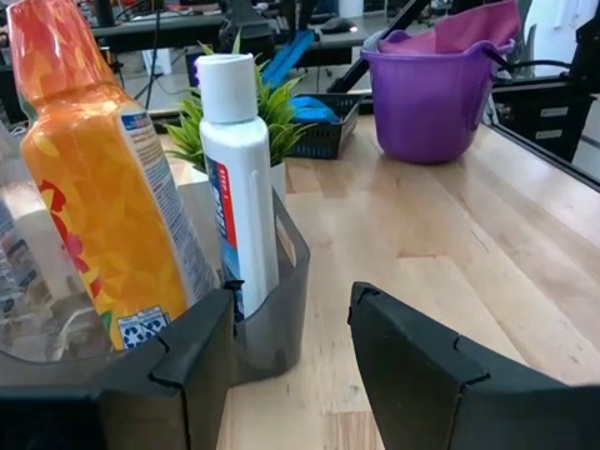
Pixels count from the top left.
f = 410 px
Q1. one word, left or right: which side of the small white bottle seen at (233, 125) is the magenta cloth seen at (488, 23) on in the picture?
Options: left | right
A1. right

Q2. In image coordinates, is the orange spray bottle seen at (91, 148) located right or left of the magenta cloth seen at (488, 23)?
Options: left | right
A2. left

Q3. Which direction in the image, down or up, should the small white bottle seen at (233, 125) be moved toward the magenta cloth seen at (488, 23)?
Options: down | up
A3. up

